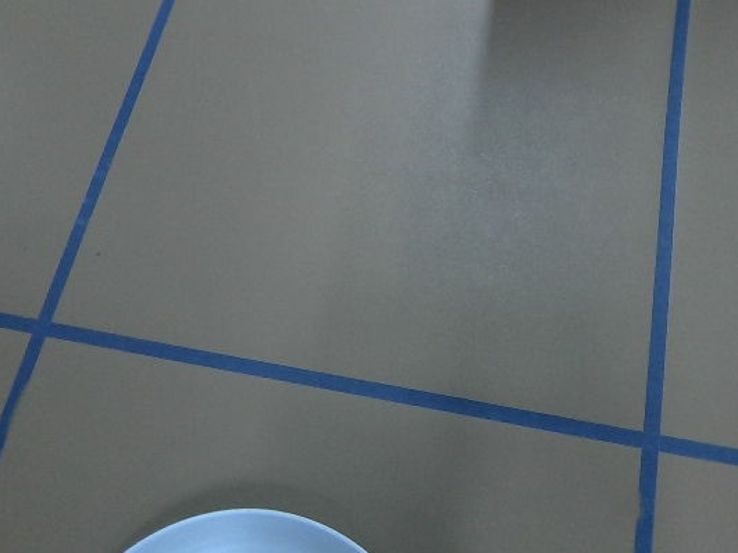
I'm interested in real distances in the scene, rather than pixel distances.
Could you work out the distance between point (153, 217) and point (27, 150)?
11.7 centimetres
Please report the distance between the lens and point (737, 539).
36.5 centimetres
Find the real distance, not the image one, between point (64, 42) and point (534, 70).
36.8 centimetres
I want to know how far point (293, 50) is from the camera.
49.5 centimetres
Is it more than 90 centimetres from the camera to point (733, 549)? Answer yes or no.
no
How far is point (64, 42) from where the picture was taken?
51.7 centimetres
